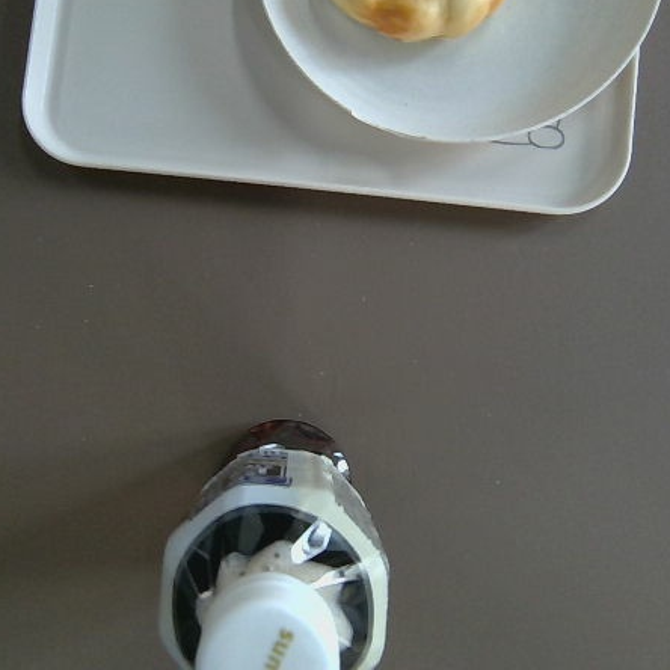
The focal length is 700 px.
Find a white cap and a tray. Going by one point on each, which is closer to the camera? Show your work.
White cap: at (269, 620), depth ≈ 14.3 cm
Tray: at (162, 73), depth ≈ 36.8 cm
Compare the depths: 14.3 < 36.8
Closer: white cap
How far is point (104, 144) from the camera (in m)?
0.366
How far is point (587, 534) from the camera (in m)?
0.346
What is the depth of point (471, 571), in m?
0.347
